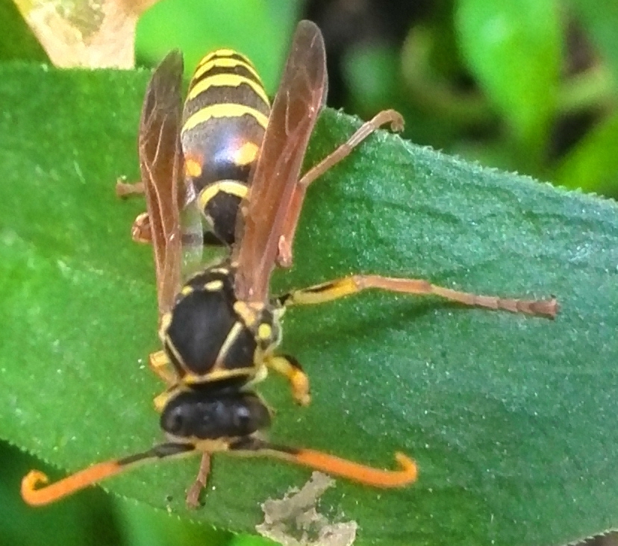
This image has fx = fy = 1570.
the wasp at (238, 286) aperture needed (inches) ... 0.6
